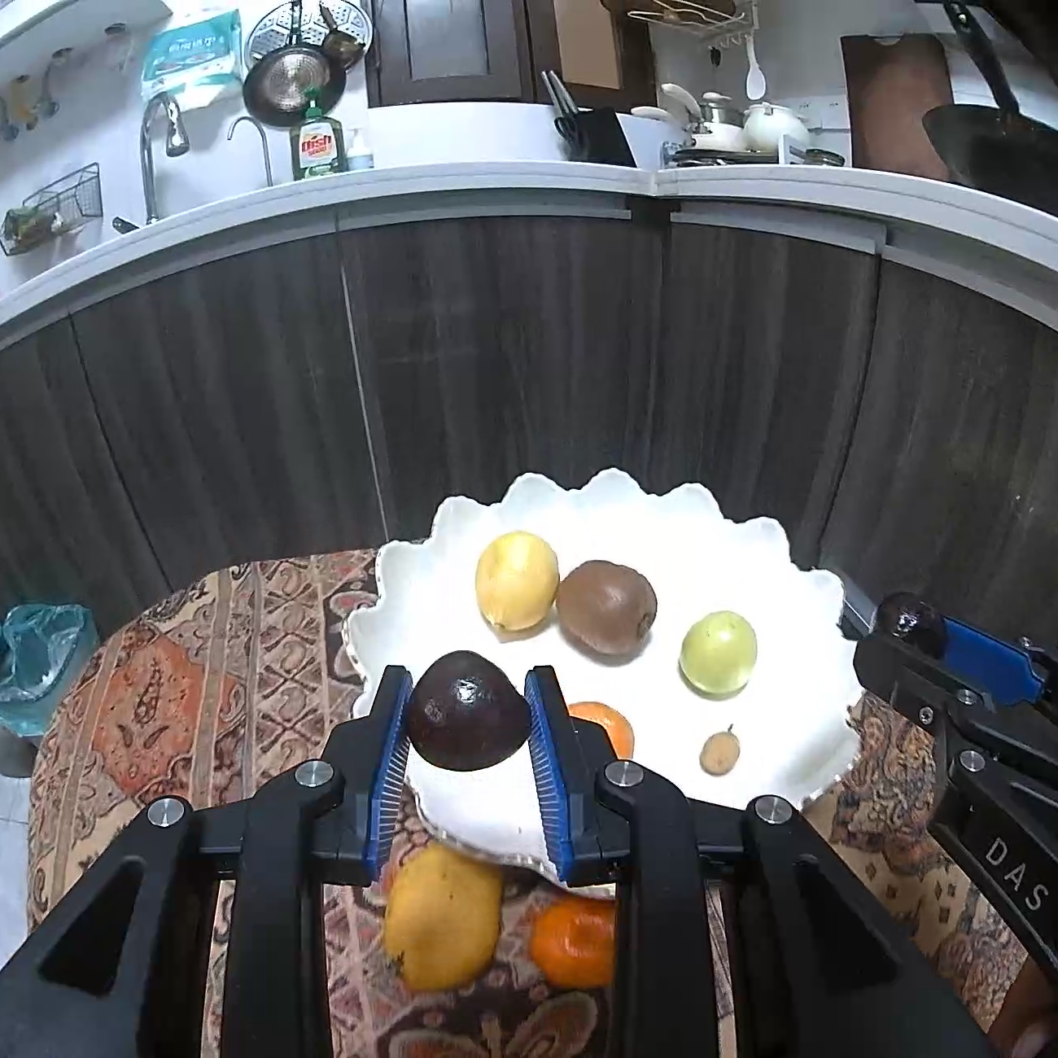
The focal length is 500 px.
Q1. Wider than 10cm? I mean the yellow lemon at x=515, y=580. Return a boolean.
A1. false

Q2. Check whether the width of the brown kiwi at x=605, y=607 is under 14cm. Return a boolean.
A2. true

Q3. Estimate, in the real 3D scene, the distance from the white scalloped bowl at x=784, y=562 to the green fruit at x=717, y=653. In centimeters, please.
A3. Close to 8.7cm.

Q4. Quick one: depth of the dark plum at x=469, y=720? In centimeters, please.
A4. That's 10.0cm.

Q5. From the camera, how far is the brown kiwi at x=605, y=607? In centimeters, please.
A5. Its depth is about 27.4cm.

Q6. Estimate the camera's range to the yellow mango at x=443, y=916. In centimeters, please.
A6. The yellow mango at x=443, y=916 sits about 16.1cm away.

